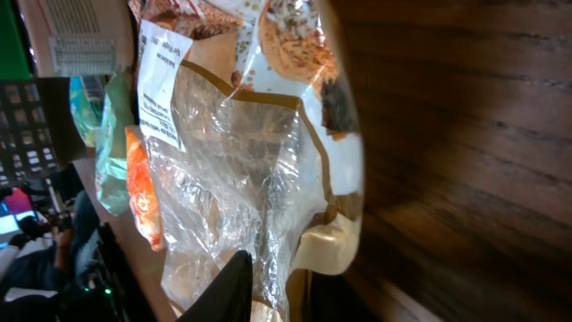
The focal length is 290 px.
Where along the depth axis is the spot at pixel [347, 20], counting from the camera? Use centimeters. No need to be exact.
8

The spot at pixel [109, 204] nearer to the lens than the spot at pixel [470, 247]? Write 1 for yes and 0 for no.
0

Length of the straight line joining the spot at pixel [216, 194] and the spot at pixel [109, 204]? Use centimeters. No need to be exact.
21

